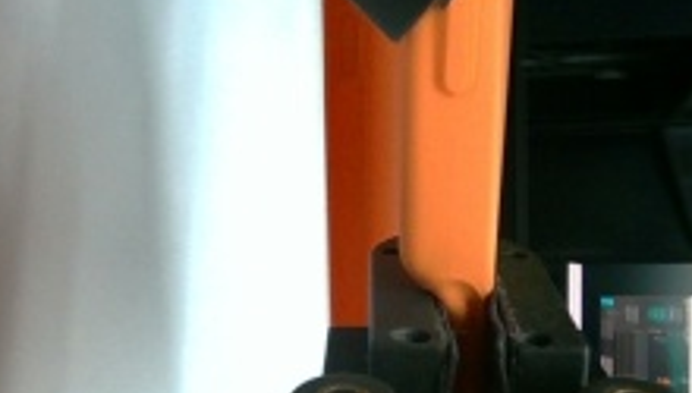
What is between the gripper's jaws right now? a smooth orange object
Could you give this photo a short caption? Orange object between black gripper jaws
Give me the range from the camera to the spot at pixel 627,215. 141.9 cm
In the actual world, the spot at pixel 275,51 is how far from the spot at 423,158? 22.2 cm
Depth to the spot at pixel 621,193, please. 144.1 cm
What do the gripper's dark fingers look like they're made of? black plastic or rubber
